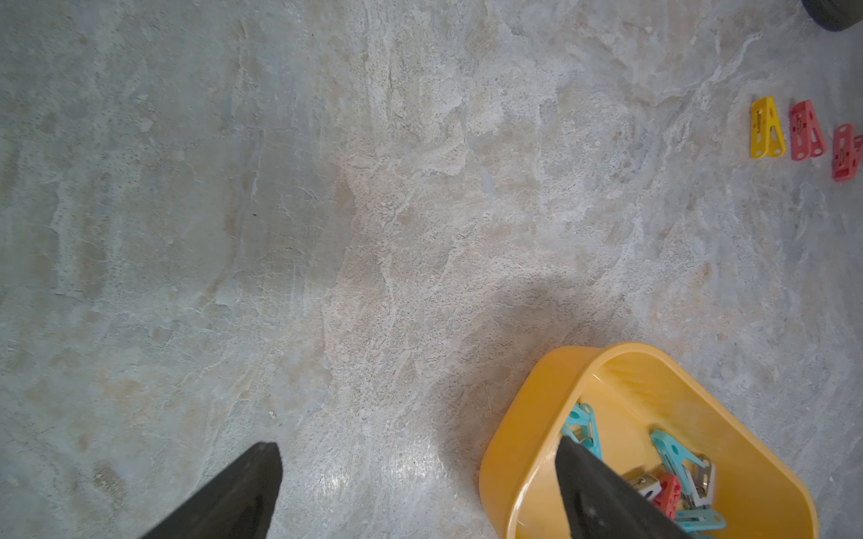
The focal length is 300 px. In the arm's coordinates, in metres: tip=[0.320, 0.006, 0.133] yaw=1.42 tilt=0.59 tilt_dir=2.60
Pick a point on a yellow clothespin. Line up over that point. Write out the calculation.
Yellow clothespin: pixel (768, 143)
Spot straight below the gripper: (379, 369)
Offset right in the picture: about 0.384 m
Offset up in the picture: about 0.190 m
Picture right, in the arm's axes = (cos(yaw), sin(yaw)) = (cos(1.42), sin(1.42)) = (0.150, 0.989)
Picture up, in the arm's axes = (-sin(yaw), cos(yaw)) = (-0.989, 0.150)
Move = offset right * picture right + offset up * picture up = 0.384 * (0.150, 0.989) + 0.190 * (-0.989, 0.150) = (-0.130, 0.408) m
Goal = tip + move = (0.320, 0.006) + (-0.130, 0.408) = (0.190, 0.414) m
Distance to move = sqrt((-0.130)^2 + 0.408^2) = 0.428 m
Already lined up (within 0.02 m)? 0.428 >= 0.02, so no
